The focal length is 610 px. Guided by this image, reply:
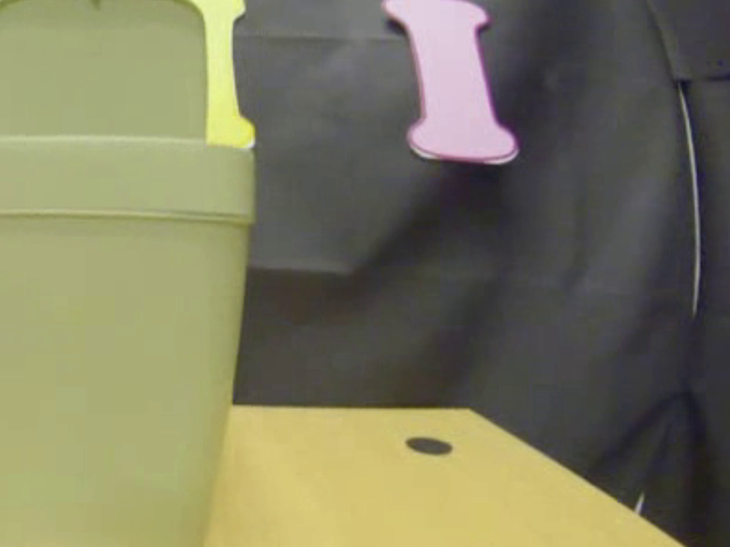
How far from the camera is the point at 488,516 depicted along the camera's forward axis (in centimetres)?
48.6

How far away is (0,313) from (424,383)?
26.22 inches

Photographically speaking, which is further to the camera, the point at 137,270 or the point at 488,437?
the point at 488,437

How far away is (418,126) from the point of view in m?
0.826

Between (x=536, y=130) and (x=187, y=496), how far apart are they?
2.561ft

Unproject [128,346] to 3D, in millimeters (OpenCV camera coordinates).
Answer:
(-126, 44, 296)

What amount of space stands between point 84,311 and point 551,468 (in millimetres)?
550

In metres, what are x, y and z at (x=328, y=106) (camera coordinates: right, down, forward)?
(-0.032, -0.262, 0.812)

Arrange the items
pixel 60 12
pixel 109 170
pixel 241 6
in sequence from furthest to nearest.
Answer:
pixel 241 6, pixel 60 12, pixel 109 170

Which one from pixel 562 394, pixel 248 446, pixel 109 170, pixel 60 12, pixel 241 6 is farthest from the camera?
pixel 562 394

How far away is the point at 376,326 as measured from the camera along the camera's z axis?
82.5cm

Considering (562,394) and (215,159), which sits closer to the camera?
(215,159)

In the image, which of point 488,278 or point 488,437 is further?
point 488,278

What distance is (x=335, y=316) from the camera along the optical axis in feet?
2.652

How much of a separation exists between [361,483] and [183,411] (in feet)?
0.886

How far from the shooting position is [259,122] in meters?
0.792

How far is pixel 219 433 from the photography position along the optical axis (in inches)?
13.30

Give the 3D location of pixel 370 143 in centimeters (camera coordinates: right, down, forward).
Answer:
(2.1, -20.1, 81.9)

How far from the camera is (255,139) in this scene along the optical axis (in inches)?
31.05

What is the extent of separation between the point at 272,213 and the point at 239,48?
0.907 ft

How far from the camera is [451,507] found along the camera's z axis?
497mm

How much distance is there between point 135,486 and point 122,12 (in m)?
0.433

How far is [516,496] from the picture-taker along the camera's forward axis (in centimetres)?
53.6
